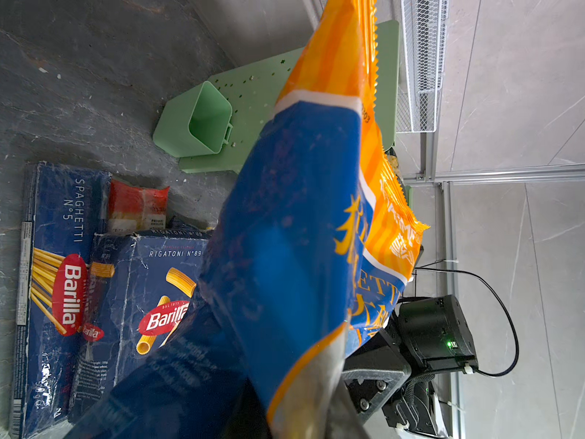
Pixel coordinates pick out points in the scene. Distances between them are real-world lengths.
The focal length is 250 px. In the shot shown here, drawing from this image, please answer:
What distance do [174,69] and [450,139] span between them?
28.75 inches

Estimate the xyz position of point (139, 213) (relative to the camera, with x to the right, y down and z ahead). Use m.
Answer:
(-0.218, -0.009, 0.351)

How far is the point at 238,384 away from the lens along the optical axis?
0.070 metres

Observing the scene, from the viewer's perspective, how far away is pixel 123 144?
35.6 centimetres

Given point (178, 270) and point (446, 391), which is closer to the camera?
point (178, 270)

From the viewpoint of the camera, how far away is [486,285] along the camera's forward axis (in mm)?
738

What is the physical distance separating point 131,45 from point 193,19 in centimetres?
15.5

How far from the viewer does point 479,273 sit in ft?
2.499

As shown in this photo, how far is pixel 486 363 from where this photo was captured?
696mm

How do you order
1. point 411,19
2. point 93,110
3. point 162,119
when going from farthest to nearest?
point 411,19, point 162,119, point 93,110

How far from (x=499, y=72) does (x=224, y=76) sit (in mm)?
564

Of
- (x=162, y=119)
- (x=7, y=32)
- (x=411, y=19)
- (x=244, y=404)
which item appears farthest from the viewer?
(x=411, y=19)

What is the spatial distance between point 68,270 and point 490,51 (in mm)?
748

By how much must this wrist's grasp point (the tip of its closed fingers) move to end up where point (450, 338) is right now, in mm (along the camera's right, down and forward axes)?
(162, 66, 159)

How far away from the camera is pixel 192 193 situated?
46.6 centimetres

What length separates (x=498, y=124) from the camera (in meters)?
0.622

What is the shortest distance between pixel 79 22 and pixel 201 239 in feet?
0.990

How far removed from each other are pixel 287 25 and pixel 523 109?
22.86 inches

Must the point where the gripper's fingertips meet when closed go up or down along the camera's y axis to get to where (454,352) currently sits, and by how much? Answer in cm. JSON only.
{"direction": "down", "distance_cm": 8.3}

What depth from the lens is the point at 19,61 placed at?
0.859 ft

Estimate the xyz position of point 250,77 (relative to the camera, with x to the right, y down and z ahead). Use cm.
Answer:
(-7.4, -23.3, 42.1)

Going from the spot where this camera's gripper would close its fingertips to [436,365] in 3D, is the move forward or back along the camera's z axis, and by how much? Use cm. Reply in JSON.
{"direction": "forward", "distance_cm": 18.5}

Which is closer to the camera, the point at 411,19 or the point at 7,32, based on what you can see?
the point at 7,32

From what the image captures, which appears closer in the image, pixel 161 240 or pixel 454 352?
pixel 454 352

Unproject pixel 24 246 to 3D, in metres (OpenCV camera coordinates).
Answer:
(-0.277, 0.026, 0.258)

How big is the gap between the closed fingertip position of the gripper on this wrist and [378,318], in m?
0.053

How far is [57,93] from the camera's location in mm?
291
